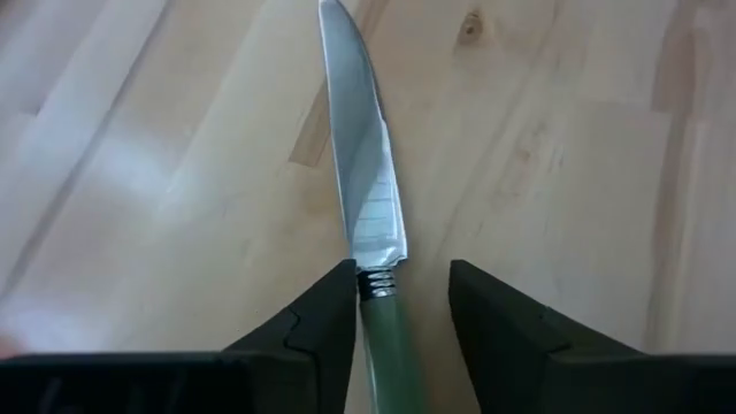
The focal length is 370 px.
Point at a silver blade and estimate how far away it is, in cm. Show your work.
Pixel: (361, 145)
Edge pixels: (333, 137), (386, 129)
Size in the image = √((386 - 333)² + (137 - 129)²) = 54 px
Real size ≈ 1.9 cm
Distance = focal length × real size / size in the image = 370 × 1.9 / 54 = 13.0 cm
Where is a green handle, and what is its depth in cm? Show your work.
Pixel: (397, 389)
Edge pixels: (366, 359), (416, 353)
Size in the image = √((416 - 366)² + (359 - 353)²) = 50 px
Real size ≈ 1.4 cm
Distance = focal length × real size / size in the image = 370 × 1.4 / 50 = 10.4 cm
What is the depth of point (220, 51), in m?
0.157
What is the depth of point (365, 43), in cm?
14.2
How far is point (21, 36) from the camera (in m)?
0.188
